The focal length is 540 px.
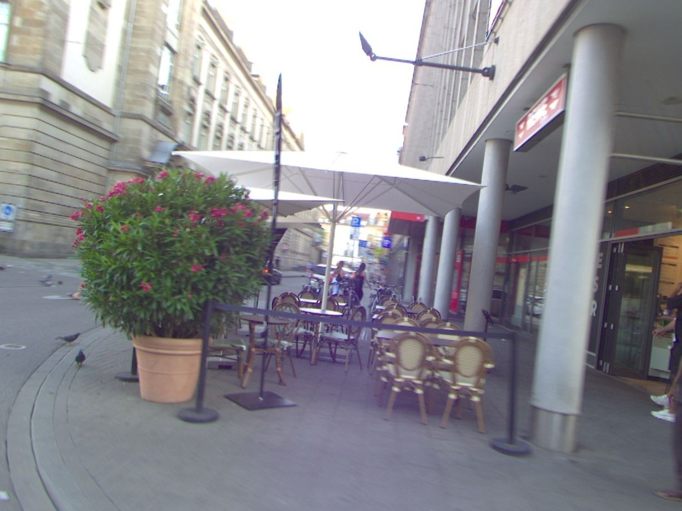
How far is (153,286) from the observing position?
4574 millimetres

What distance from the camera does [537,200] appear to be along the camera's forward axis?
49.8 ft

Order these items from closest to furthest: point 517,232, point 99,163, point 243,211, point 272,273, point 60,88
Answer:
1. point 243,211
2. point 272,273
3. point 517,232
4. point 60,88
5. point 99,163

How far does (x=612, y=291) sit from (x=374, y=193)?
530 centimetres

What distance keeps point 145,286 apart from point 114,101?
27.9 metres

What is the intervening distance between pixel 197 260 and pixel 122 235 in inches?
25.7

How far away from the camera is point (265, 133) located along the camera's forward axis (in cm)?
5949

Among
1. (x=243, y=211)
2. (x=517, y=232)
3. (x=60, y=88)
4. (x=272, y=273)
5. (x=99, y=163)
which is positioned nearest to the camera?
(x=243, y=211)

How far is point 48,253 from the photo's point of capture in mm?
24288

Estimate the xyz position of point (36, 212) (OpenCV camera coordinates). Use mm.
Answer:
(-13100, -1780, 23486)

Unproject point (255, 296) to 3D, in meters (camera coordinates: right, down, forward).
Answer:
(-0.84, 0.40, 5.41)

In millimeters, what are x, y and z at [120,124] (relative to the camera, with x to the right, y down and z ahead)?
(-11849, -6775, 29271)

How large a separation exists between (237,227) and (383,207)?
615cm

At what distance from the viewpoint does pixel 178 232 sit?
4626 mm

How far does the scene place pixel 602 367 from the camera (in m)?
11.1

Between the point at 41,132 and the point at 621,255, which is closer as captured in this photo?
the point at 621,255

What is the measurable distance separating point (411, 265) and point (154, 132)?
16.1m

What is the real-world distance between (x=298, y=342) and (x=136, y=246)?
12.2 ft

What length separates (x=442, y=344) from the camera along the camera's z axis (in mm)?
6426

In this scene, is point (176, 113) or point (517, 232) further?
point (176, 113)

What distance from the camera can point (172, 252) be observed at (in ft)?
15.2

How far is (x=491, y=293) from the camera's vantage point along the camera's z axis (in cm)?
928

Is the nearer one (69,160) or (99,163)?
(69,160)
